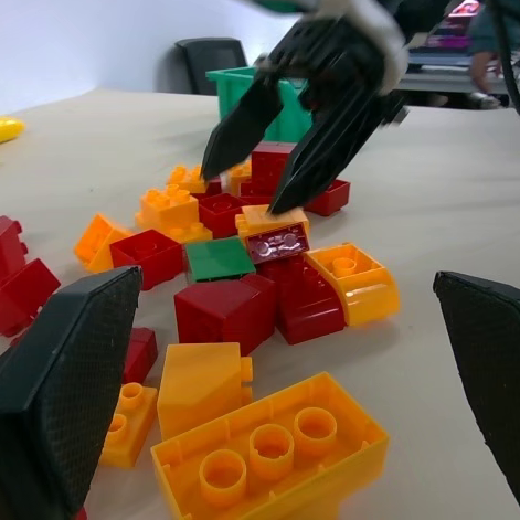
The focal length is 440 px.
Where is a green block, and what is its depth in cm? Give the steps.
Pixel: (215, 260)
Edge pixels: (188, 264), (247, 255)
Size in pixels = √((247 - 188)² + (264 - 255)²) = 60 px
Actual size ≈ 3.1 cm
Depth = focal length · actual size / size in pixels = 440 · 3.1 / 60 = 22.7 cm
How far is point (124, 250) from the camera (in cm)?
25.1
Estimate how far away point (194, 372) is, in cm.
15.8
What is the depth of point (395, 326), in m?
0.226
